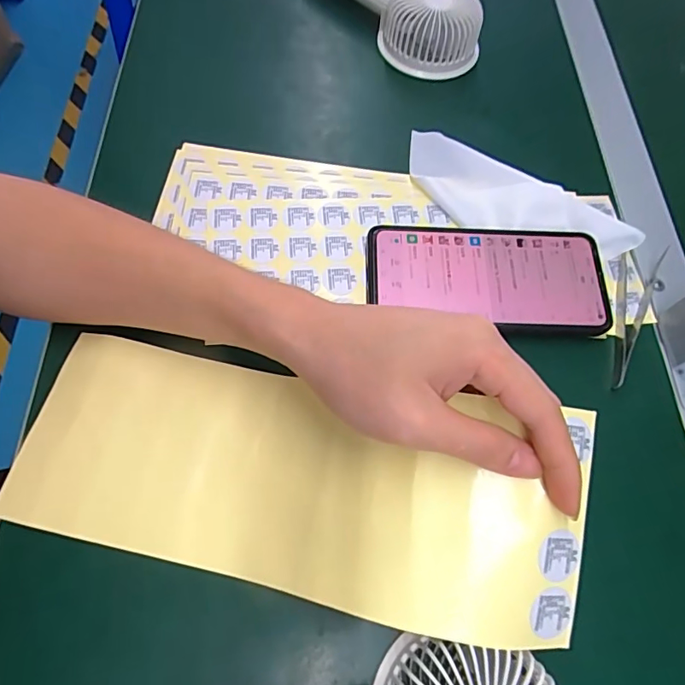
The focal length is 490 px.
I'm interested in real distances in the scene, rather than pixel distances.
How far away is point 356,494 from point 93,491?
0.460ft

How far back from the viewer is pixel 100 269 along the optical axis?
0.26 metres

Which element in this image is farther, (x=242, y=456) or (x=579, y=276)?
(x=579, y=276)

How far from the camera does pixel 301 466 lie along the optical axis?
259mm

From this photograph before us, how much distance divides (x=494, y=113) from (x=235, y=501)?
396 mm

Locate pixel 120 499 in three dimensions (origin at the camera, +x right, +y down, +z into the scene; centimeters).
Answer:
(-11.8, 8.3, 25.7)

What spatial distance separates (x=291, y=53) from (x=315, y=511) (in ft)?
1.25

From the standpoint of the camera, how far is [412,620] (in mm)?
220

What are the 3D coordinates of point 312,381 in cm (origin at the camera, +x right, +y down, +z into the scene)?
(-1.4, 1.8, 22.4)

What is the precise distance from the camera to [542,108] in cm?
46.3

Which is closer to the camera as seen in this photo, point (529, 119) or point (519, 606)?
point (519, 606)

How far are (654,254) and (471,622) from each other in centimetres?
28.7

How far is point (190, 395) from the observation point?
0.922 ft

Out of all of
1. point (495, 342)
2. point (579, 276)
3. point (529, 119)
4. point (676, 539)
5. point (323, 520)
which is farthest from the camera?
point (529, 119)

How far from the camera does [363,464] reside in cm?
24.9

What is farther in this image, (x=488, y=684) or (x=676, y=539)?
(x=676, y=539)

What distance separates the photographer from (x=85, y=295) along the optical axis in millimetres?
268

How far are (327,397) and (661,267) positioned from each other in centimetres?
27.9

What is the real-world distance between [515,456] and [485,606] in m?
0.07

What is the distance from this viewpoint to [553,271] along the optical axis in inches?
13.00

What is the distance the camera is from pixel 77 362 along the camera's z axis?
0.29 meters

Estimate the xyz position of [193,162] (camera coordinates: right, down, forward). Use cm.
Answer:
(-11.2, -13.5, 36.5)

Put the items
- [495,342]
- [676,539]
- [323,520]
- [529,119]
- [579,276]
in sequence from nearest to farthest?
[495,342]
[323,520]
[676,539]
[579,276]
[529,119]
